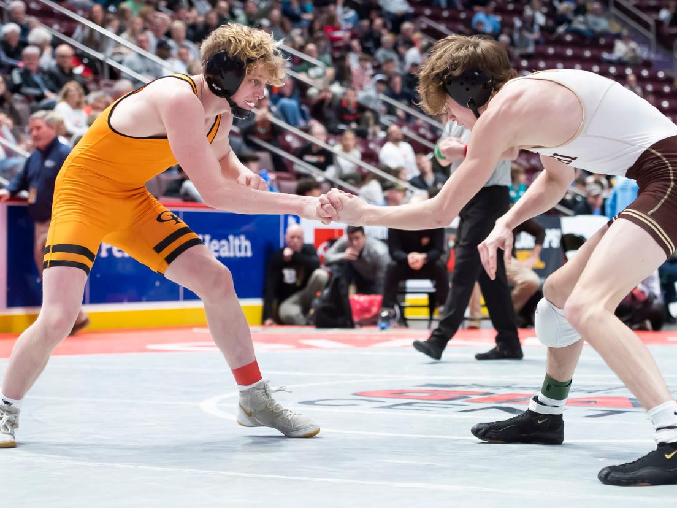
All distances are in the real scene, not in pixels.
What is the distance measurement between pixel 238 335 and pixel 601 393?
85.2 inches

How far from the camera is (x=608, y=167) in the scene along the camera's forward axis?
3457 millimetres

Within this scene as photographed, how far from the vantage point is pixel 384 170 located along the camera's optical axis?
1411 cm

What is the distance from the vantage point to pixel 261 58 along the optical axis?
3.78 meters

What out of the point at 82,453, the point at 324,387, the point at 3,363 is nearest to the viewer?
the point at 82,453

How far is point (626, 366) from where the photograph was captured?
10.1ft

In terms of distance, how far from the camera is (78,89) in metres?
10.9

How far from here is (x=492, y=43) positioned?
12.3 feet

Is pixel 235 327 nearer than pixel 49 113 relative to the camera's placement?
Yes

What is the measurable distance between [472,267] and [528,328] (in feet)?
12.8

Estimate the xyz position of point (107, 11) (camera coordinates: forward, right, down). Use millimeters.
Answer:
(14774, -3338, -3507)

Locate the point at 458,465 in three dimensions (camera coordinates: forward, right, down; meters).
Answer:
(3.36, 0.40, 0.70)

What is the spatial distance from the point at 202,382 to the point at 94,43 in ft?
27.7

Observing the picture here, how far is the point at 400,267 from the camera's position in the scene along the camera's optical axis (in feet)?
34.1

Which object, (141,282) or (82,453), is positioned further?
(141,282)

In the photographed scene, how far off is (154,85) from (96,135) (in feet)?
1.02

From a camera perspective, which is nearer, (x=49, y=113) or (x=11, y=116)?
(x=49, y=113)

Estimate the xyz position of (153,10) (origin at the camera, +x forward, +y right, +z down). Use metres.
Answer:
(14.50, -2.62, -3.46)

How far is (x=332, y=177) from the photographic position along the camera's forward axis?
42.9 ft

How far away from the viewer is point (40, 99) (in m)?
11.8

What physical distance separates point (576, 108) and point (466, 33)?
1761cm

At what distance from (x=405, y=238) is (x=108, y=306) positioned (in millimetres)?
3047

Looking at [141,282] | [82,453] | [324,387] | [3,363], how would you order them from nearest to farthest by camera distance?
[82,453] → [324,387] → [3,363] → [141,282]
